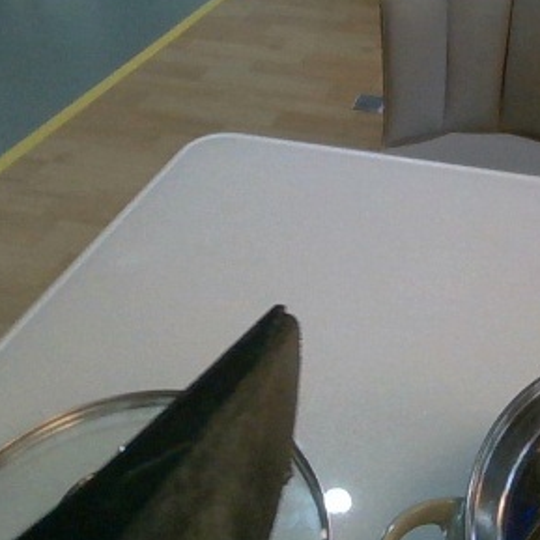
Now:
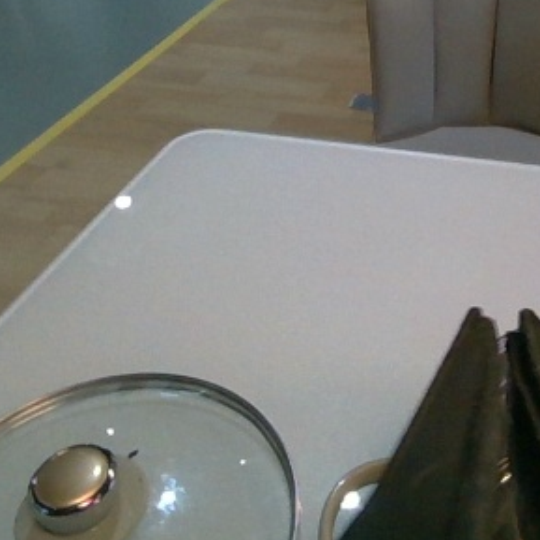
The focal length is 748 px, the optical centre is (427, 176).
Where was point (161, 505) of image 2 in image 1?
hidden
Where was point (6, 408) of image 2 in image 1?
[23, 422]
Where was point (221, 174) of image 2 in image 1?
[239, 180]
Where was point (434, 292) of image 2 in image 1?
[460, 310]
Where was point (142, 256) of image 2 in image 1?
[160, 265]
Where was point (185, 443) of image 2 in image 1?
hidden
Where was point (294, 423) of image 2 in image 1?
[322, 445]
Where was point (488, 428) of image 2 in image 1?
on the gripper
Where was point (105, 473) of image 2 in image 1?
hidden
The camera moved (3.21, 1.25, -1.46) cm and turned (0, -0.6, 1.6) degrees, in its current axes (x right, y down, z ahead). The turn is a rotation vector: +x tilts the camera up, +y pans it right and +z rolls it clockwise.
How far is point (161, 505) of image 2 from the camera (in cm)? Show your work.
Match in image 1: hidden, so can't triangulate
Depth ~ 46.6 cm
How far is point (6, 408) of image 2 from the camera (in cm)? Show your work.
Match in image 1: (23, 422)
Lens distortion: small
With the camera's turn undone = (23, 422) rotated by (0, 0.6, -1.6) degrees = (40, 432)
Parallax in x = 40 - 6 = 34 px
Pixels from centre = 40 - 427 = -387 px
Depth = (focal length * move right - pixels from centre * move ahead) / parallax = (748 * 3.21 - (-387) * (-1.46)) / 34 = (2401.08 - 565.02) / 34 = 1836.06 / 34 = 54.0 cm
